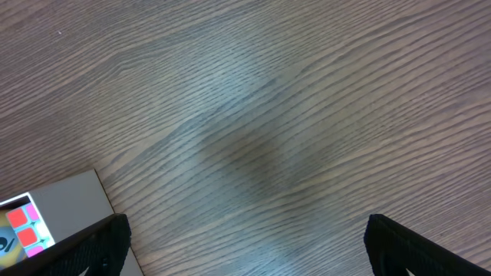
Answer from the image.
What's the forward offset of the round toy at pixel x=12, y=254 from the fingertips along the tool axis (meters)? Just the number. 0.103
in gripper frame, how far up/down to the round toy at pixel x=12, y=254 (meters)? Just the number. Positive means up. -0.138
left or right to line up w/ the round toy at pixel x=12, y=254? left
